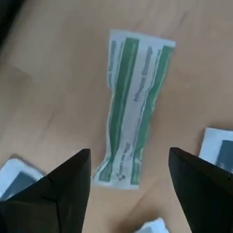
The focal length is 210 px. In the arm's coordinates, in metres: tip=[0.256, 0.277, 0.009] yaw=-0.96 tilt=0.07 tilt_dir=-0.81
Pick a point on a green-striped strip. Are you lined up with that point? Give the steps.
Green-striped strip: pixel (134, 106)
Going straight down, the gripper lands at: (125, 146)
Error right in the picture ≈ 0.004 m
Error up in the picture ≈ 0.024 m
Picture right, in the arm's axes = (cos(yaw), sin(yaw)) = (cos(-0.96), sin(-0.96)) = (0.574, -0.819)
Picture up, in the arm's axes = (-sin(yaw), cos(yaw)) = (0.819, 0.574)
Move = error right * picture right + error up * picture up = 0.004 * (0.574, -0.819) + 0.024 * (0.819, 0.574) = (0.022, 0.011) m
Goal = tip + move = (0.256, 0.277) + (0.022, 0.011) = (0.278, 0.288) m
Length of the move = sqrt(0.022^2 + 0.011^2) = 0.025 m
Lined up (within 0.02 m)? 0.025 >= 0.02, so no
